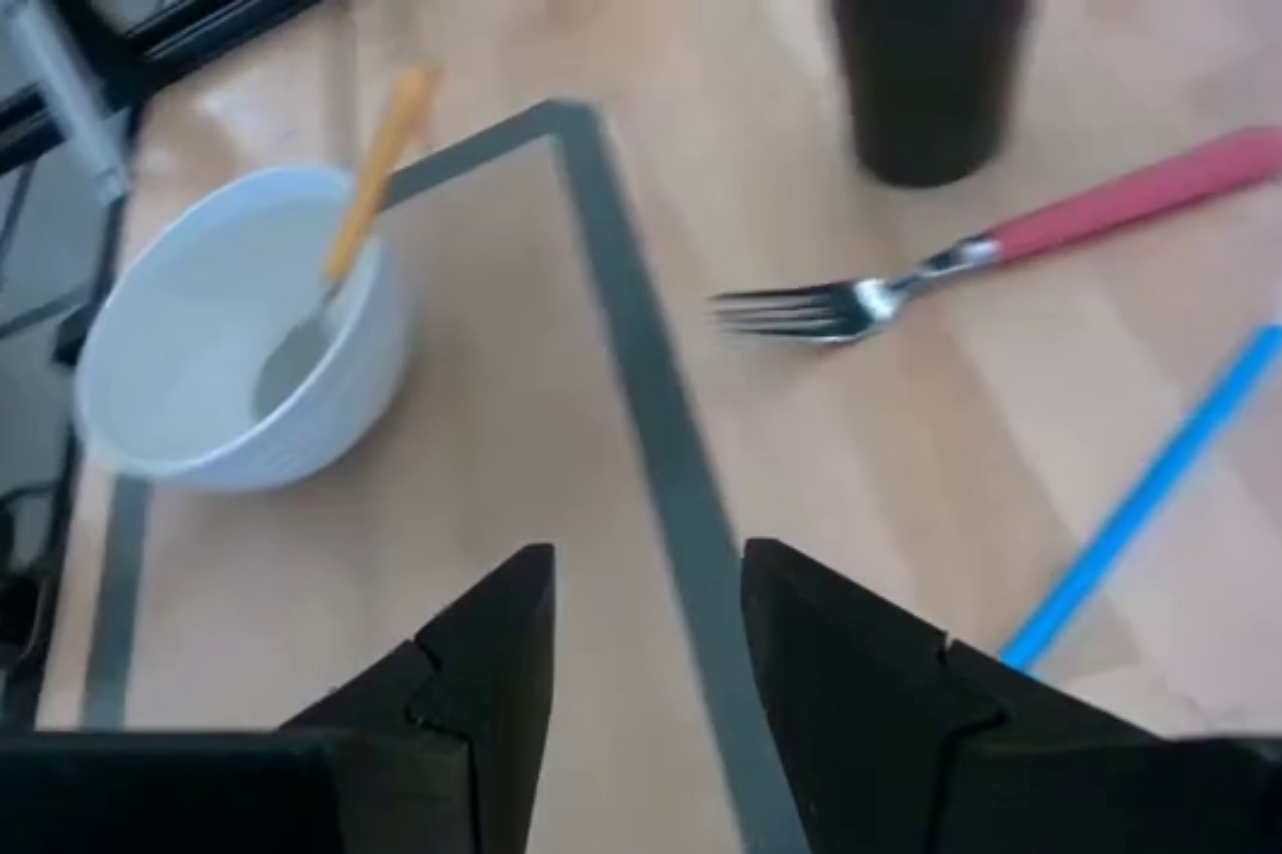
**Judging from the image, how far is the fork located at 843,311 from the red handle located at 1249,155? A rough figure will do. Tell me briefly.**
It's about 14 cm.

**Would the white bowl make it through a 10 cm-wide passage? Answer yes or no.**
No.

**Looking at this photo, is the red handle or the white bowl farther from where the picture was taken? Tell me briefly.**
The white bowl lies farther out.

